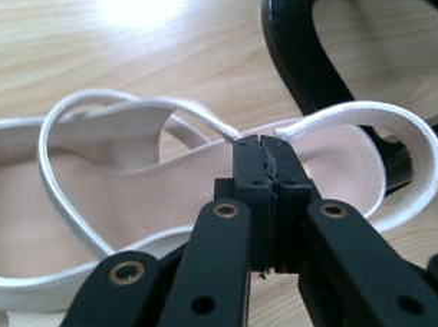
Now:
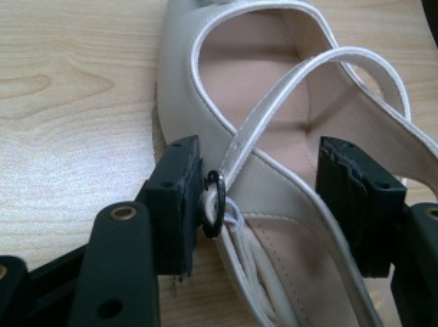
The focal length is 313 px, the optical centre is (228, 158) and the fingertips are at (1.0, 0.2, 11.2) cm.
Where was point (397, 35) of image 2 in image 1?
[245, 97]
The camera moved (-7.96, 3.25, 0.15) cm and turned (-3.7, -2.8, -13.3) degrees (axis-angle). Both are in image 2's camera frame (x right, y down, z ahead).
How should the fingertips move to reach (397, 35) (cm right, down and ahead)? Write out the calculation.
Same point in image 1: (245, 97)
Lens distortion: small
Without the rotation = (245, 97) rotated by (3.7, 2.8, 13.3) degrees = (277, 83)
Disparity in x = 277 − 397 = -120 px
Pixels from centre = 277 − 228 = 49 px
Depth = (focal length × move right − pixels from centre × move ahead) / disparity = (313 × (-7.96) − 49 × 0.15) / (-120) = (-2491.48 − 7.35) / (-120) = -2498.83 / (-120) = 20.8 cm
Right of the camera = (x − centre x) × depth / focal length = (397 − 228) × 20.8 / 313 = 11.2 cm
Down from the camera = (y − centre y) × depth / focal length = (35 − 158) × 20.8 / 313 = -8.2 cm
Offset = (right, down, depth) − fingertips = (11.2, -8.2, 20.8) − (1.0, 0.2, 11.2) = (10.2, -8.4, 9.6) cm
Between the fingers? no
